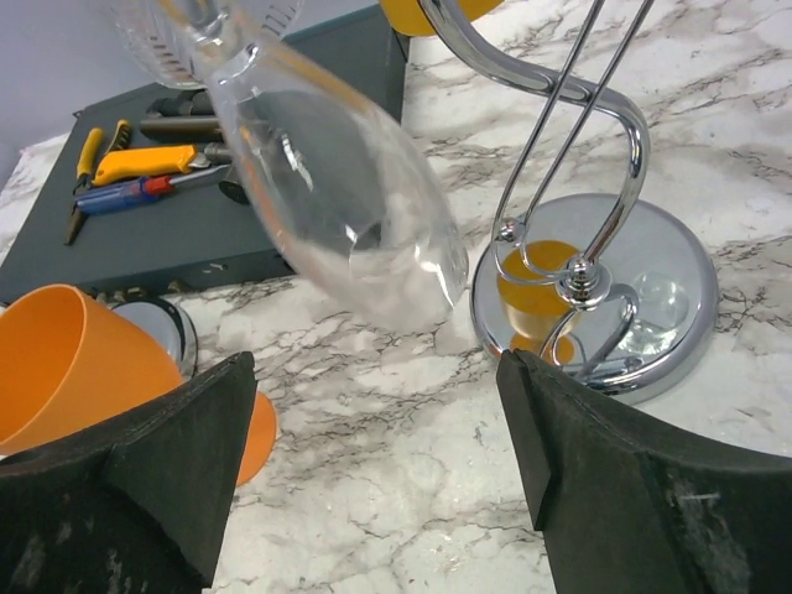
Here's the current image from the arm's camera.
**gripper pushed 5.3 cm where it points... still short of the orange cup at x=78, y=365?**
No.

**left or right to line up w/ the orange cup at x=78, y=365?**
left

